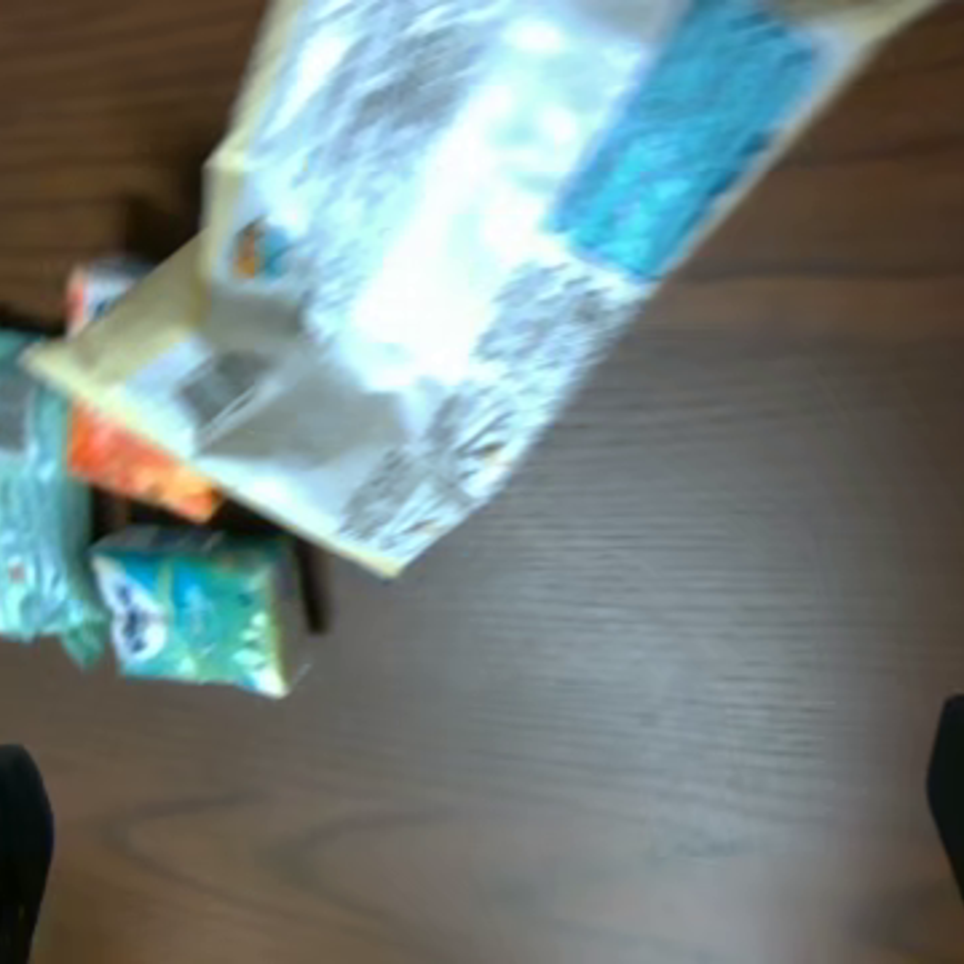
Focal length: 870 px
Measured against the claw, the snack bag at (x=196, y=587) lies left.
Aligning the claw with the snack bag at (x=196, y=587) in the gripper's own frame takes 8.9 cm left and 8.2 cm down.
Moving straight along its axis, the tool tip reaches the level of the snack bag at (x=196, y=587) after 17.5 cm.
